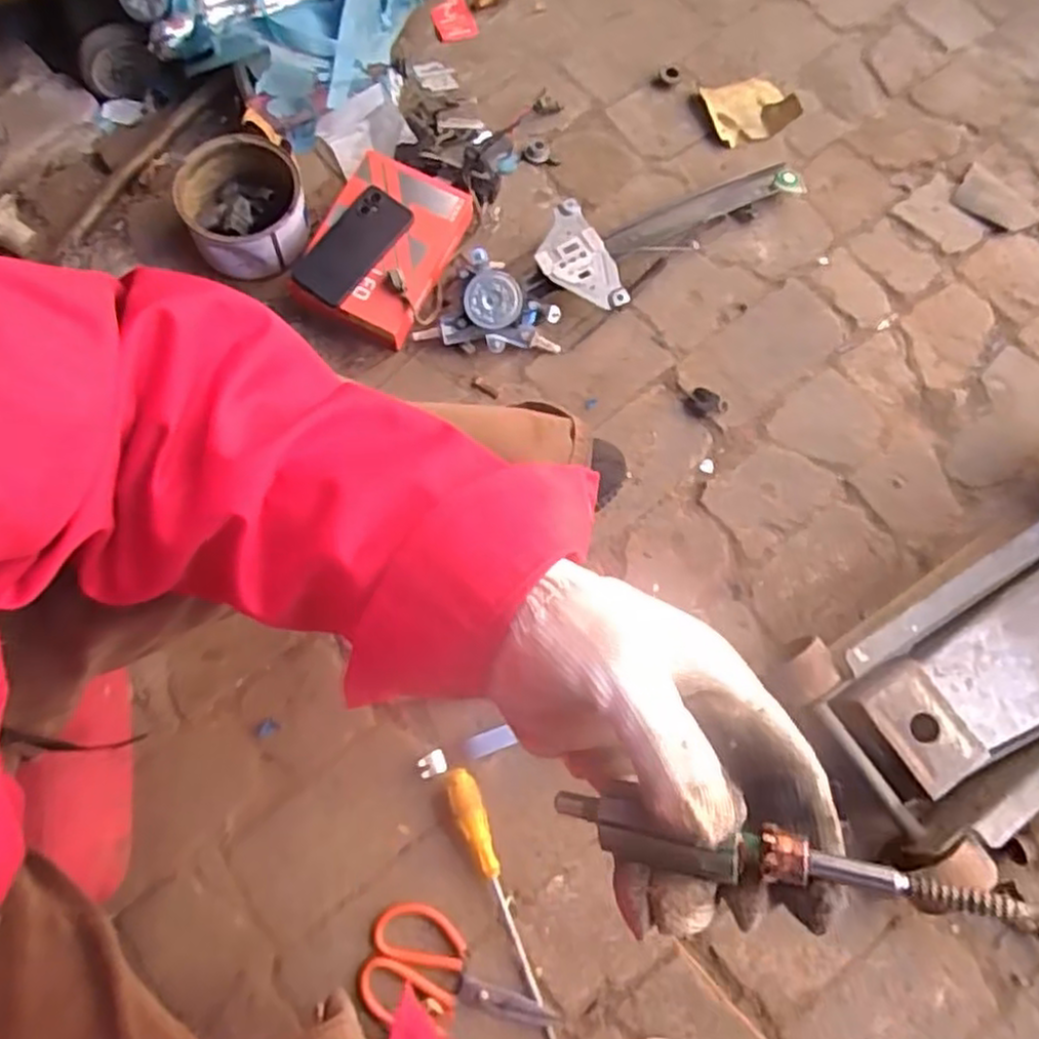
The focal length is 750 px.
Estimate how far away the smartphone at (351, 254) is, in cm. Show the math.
Edge pixels: (397, 200), (308, 295)
Real span parallel to the image plane: about 16.0 cm
Span in pixels = sqrt((397 - 308)^2 + (295 - 200)^2) = 130 px
Distance = focal length * real span / span in pixels = 750 * 16.0 / 130 = 92.3 cm
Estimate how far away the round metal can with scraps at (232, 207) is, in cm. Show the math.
Edge pixels: (240, 133), (240, 282)
Real span parallel to the image plane: about 18.7 cm
Span in pixels = 282 - 133 = 149 px
Distance = focal length * real span / span in pixels = 750 * 18.7 / 149 = 94.1 cm
